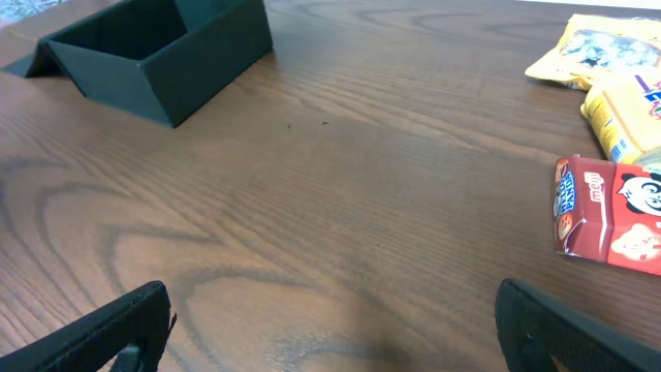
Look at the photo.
1. Would tapping the dark teal-black square cardboard container located at 152,67 from the right move it closer to the middle of the image?
no
2. Suppose the lens faces south horizontally: is the dark teal-black square cardboard container located at 152,67 more to the west or east of the image centre?
east
